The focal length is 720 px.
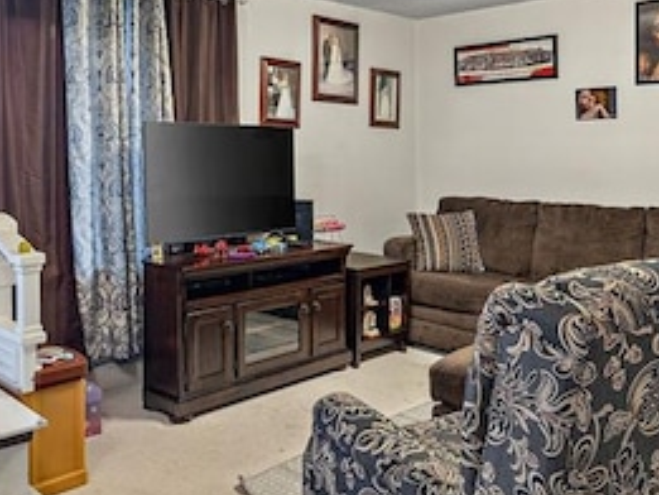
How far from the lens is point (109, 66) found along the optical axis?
3.79 meters

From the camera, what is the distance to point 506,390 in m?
1.21

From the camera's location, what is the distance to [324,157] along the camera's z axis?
210 inches

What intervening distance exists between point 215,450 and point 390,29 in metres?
3.85

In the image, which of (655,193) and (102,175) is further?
(655,193)

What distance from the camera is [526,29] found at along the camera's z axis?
17.8 feet

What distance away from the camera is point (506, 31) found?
5517mm

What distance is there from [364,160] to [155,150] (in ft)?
7.75

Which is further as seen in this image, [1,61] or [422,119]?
[422,119]

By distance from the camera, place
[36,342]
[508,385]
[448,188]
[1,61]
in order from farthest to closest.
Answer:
1. [448,188]
2. [1,61]
3. [36,342]
4. [508,385]

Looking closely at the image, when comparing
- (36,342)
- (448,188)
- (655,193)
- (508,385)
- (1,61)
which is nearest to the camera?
(508,385)

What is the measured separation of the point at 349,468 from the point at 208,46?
3.27 meters

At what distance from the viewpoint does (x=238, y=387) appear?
12.3ft

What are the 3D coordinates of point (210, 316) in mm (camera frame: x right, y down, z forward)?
(-601, 330, 3576)

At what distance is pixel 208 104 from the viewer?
437cm

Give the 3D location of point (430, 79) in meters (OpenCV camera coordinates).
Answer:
(0.81, -1.41, 5.99)

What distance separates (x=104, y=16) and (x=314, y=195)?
2084 millimetres

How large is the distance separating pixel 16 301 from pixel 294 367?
1.83 metres

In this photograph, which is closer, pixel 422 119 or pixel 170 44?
pixel 170 44

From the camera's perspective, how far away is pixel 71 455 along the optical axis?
276 cm

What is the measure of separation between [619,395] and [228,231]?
2.96m

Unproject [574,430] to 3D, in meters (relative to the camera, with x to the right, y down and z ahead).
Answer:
(0.35, 0.26, 1.17)

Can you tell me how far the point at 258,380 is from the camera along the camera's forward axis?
3.88 metres
